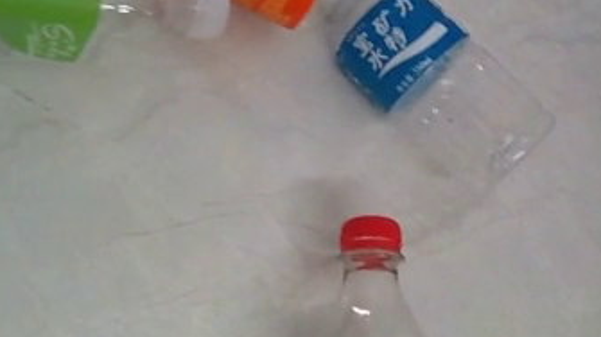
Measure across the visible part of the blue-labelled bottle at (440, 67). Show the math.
Real size ≈ 6.3 cm
Endpoints: (392, 117), (470, 38)
Size in the image = √((470 − 392)² + (117 − 38)²) = 111 px
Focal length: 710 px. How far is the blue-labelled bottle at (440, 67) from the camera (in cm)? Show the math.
Depth = focal length × real size ÷ size in the image = 710 × 6.3 ÷ 111 = 40.3 cm
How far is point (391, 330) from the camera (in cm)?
31.0
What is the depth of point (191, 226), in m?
0.325
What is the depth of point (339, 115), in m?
0.406
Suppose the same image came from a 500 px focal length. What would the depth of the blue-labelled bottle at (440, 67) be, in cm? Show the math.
Depth = focal length × real size ÷ size in the image = 500 × 6.3 ÷ 111 = 28.4 cm
